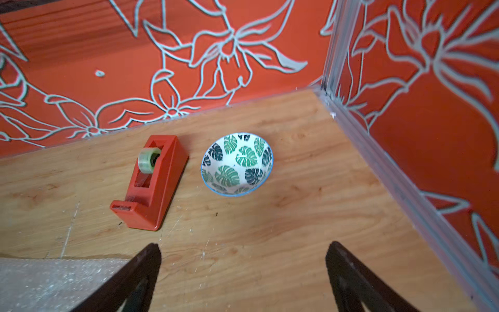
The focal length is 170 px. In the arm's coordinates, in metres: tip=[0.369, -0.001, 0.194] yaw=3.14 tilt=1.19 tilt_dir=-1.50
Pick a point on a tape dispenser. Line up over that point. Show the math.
Tape dispenser: at (151, 183)
Spot straight below the gripper: (268, 292)
Error right in the picture ≈ -0.181 m
Error up in the picture ≈ 0.133 m
Picture right, in the arm's axes = (cos(yaw), sin(yaw)) = (cos(3.14), sin(3.14)) = (-1.000, 0.002)
Picture up, in the arm's axes = (-sin(yaw), cos(yaw)) = (-0.002, -1.000)
Move = error right × picture right + error up × picture up = -0.181 × (-1.000, 0.002) + 0.133 × (-0.002, -1.000) = (0.181, -0.133) m
New position = tip + move = (0.369, -0.001) + (0.181, -0.133) = (0.550, -0.134) m
Distance to move = √(0.181² + (-0.133)²) = 0.225 m
Lined up already (within 0.02 m)? 0.225 ≥ 0.02, so no
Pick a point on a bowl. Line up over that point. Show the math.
Bowl: at (236, 163)
Spot straight below the gripper: (268, 292)
Error right in the picture ≈ -0.045 m
Error up in the picture ≈ 0.192 m
Picture right, in the arm's axes = (cos(yaw), sin(yaw)) = (cos(3.14), sin(3.14)) = (-1.000, 0.002)
Picture up, in the arm's axes = (-sin(yaw), cos(yaw)) = (-0.002, -1.000)
Move = error right × picture right + error up × picture up = -0.045 × (-1.000, 0.002) + 0.192 × (-0.002, -1.000) = (0.045, -0.192) m
New position = tip + move = (0.369, -0.001) + (0.045, -0.192) = (0.414, -0.193) m
Distance to move = √(0.045² + (-0.192)²) = 0.197 m
Lined up already (within 0.02 m)? 0.197 ≥ 0.02, so no
